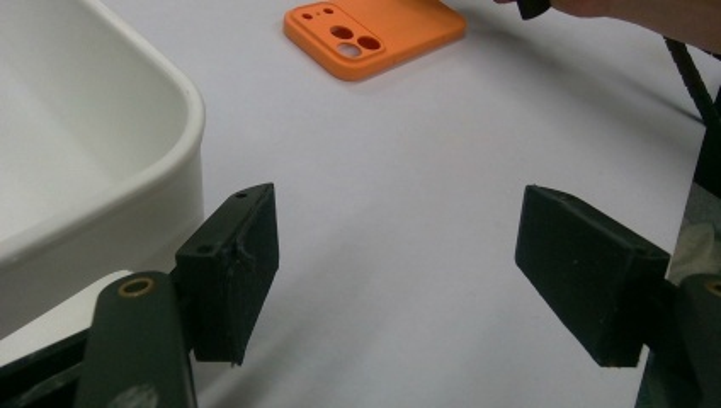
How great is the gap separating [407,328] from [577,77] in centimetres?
29.6

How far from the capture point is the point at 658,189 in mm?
259

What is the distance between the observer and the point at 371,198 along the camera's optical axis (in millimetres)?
195

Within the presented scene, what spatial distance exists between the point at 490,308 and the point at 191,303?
0.470 feet

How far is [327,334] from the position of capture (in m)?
0.15

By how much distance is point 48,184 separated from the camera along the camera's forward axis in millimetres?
153

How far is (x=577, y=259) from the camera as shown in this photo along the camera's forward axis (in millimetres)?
87

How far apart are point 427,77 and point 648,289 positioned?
0.23 metres

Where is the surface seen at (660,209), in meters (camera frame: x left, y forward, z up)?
(-0.204, 0.246, -0.005)

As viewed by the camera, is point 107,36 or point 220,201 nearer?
point 107,36

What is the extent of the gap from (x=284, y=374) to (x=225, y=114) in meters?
0.14

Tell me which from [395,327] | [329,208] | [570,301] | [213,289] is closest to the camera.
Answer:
[213,289]

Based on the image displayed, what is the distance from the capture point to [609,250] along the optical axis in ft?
0.25

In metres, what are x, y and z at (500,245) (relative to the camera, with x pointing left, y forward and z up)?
(-0.076, 0.196, -0.023)

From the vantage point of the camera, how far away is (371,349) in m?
0.15

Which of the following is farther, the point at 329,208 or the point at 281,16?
the point at 281,16

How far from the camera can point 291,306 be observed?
0.15 meters
